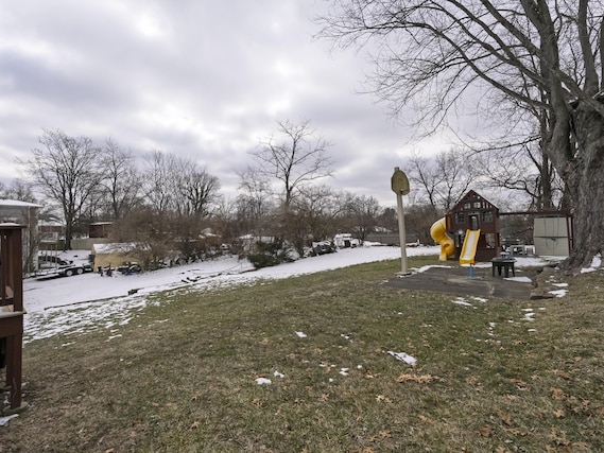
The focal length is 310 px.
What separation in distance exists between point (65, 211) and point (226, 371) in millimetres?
41849

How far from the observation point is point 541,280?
25.7 ft

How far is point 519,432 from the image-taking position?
7.84 ft

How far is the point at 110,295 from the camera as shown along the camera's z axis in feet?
46.3

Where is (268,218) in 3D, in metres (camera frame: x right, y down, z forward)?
(-2.25, -0.55, 20.37)

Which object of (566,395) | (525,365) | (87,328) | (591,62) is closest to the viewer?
(566,395)

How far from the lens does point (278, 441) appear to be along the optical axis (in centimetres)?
232

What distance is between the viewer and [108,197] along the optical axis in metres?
38.3

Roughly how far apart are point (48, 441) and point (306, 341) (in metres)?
2.77

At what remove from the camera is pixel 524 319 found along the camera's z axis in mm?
5020

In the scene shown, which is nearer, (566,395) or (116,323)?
(566,395)

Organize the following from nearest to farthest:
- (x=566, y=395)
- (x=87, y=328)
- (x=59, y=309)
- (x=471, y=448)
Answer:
(x=471, y=448), (x=566, y=395), (x=87, y=328), (x=59, y=309)

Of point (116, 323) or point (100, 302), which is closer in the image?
point (116, 323)

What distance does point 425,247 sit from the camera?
22.2m

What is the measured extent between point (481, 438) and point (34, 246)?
26302 millimetres

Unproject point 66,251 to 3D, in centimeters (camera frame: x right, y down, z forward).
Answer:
(-2636, 284, 3396)

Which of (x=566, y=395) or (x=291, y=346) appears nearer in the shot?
(x=566, y=395)

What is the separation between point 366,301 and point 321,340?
82.9 inches

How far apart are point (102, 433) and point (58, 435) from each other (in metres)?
0.36

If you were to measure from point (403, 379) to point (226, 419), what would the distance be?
1768mm

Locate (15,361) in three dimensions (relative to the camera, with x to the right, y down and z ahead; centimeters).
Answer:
(-278, 131, 293)

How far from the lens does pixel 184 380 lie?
3.26 m

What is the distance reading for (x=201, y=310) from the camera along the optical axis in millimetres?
7212
